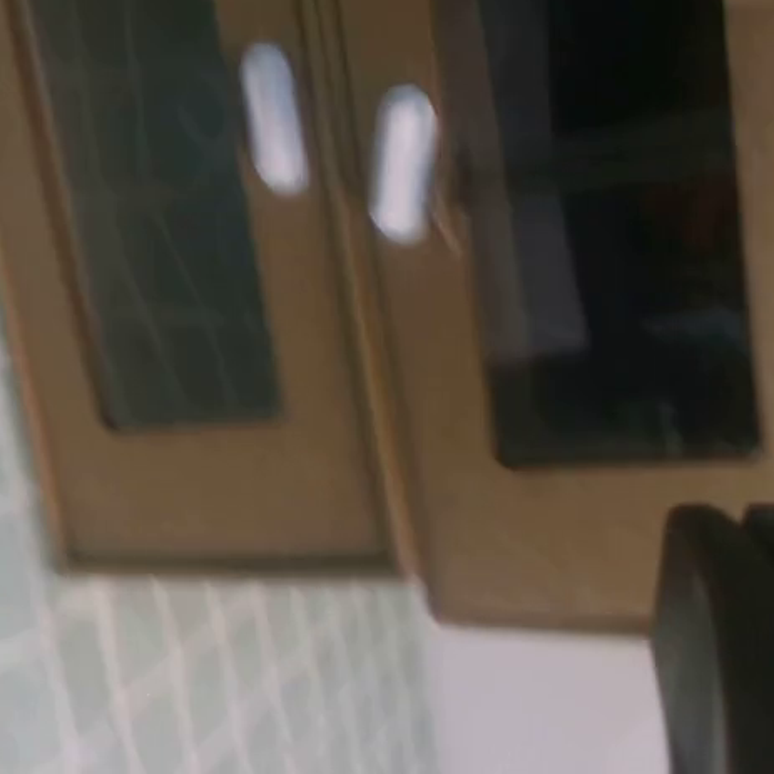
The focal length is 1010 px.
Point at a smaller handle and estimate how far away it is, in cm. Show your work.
Pixel: (278, 146)
Edges: (260, 44), (285, 194)
Size in pixels = √((285 − 260)² + (194 − 44)²) = 152 px
Real size ≈ 4.4 cm
Distance = focal length × real size / size in pixels = 1010 × 4.4 / 152 = 29.2 cm
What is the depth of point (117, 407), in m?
0.34
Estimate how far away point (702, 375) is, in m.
0.28
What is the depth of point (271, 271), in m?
0.31
